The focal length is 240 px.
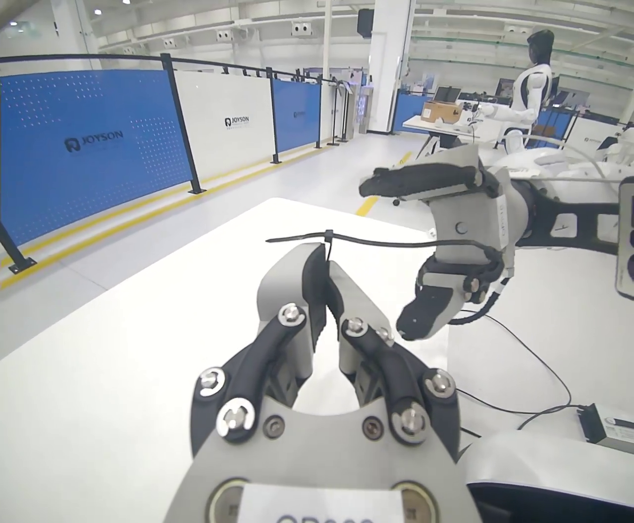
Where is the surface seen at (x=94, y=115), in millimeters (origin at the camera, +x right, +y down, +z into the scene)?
(-1594, -1018, 1517)

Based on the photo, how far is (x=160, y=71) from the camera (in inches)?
69.88

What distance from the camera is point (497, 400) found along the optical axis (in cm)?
92.8

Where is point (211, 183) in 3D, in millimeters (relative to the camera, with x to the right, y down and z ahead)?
(-1281, -906, 2682)

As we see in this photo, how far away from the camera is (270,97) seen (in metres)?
3.033

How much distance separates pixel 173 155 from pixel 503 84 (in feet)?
20.042

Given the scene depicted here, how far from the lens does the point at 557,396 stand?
92.0 cm

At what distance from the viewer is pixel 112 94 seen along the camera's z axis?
5.129 ft

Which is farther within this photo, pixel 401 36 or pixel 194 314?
pixel 401 36

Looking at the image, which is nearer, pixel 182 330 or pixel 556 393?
pixel 182 330

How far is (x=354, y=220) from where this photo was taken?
2.376 ft

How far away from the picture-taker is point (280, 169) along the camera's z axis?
3.423 metres

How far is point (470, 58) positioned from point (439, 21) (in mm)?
947

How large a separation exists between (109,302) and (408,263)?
602mm

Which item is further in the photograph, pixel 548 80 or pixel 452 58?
pixel 452 58

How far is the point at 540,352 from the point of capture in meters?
1.120

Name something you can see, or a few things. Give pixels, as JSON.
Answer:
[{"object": "black zip tie", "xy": [375, 242]}]

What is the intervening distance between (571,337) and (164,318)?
186.3 cm
